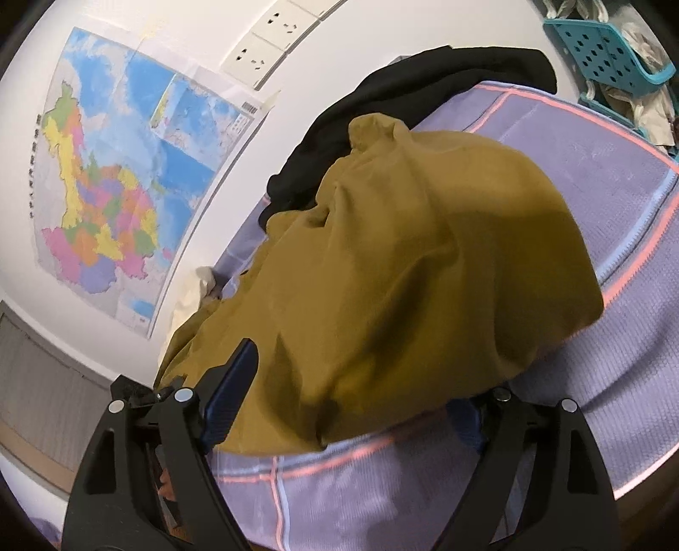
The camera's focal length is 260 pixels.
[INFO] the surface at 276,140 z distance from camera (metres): 0.426
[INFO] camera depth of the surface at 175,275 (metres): 0.621
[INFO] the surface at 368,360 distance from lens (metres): 0.093
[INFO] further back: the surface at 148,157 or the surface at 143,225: surface at 143,225
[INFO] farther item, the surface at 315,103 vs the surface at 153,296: surface at 153,296
